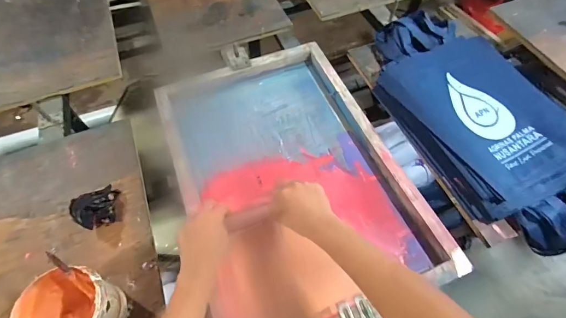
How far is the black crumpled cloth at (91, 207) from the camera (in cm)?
65.6
